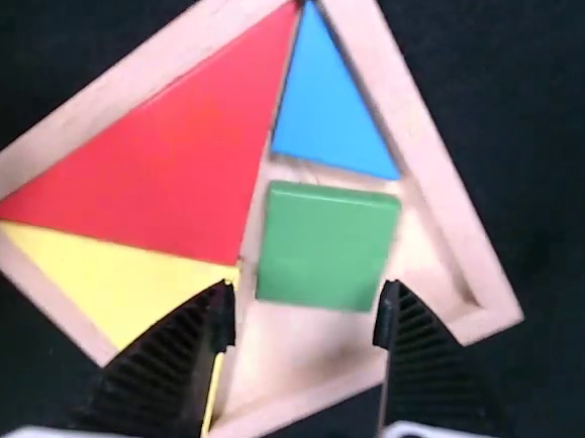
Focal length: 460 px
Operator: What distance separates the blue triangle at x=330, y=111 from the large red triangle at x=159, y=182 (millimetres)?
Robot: 52 millimetres
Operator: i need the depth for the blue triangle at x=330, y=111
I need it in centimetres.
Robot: 12.5 centimetres
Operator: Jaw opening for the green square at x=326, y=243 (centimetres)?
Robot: 3.9 centimetres
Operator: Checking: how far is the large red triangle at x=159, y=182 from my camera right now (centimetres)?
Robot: 13.2 centimetres
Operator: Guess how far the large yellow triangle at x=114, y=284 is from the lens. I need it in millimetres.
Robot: 145 millimetres
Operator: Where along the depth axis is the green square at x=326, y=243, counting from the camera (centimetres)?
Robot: 13.8 centimetres
